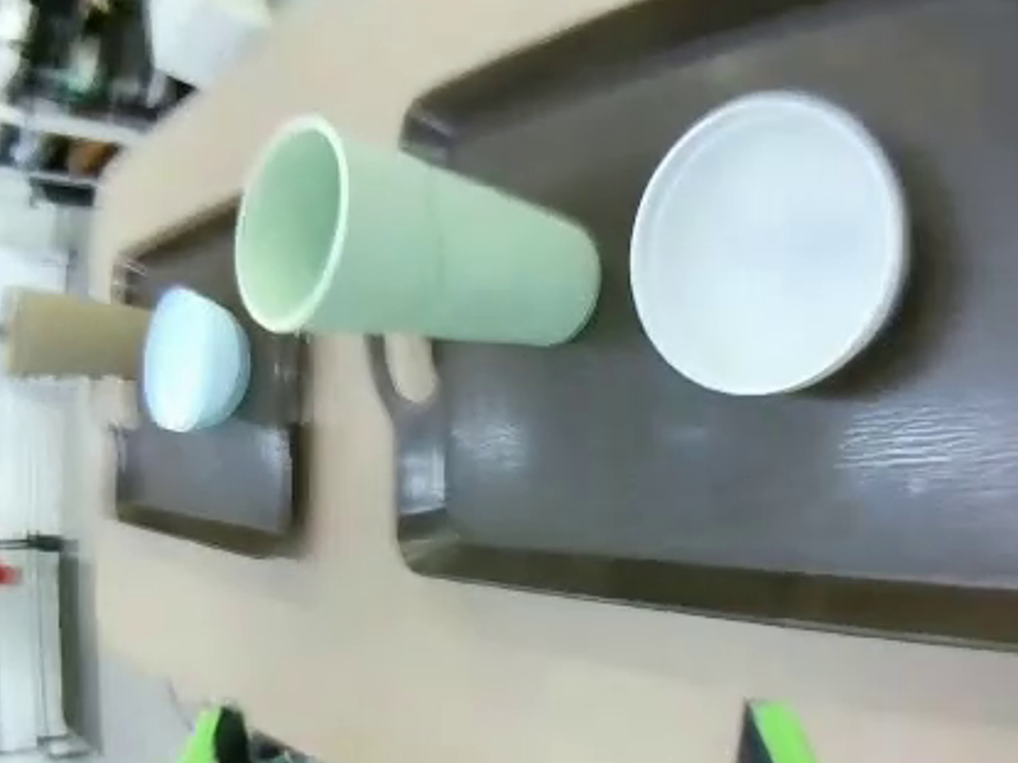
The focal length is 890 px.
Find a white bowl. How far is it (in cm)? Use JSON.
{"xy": [769, 251], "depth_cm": 35.3}
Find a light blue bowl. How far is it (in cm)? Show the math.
Pixel: (195, 349)
Edge pixels: (196, 295), (196, 430)
Span in pixels = 430 - 295 = 135 px
Actual span ≈ 10.6 cm
Distance = focal length × actual span / span in pixels = 890 × 10.6 / 135 = 69.9 cm
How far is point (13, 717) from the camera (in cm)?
388.4
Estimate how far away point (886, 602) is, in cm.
31.8
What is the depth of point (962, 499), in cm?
30.5
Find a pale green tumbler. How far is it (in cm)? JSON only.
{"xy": [364, 239], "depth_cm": 33.3}
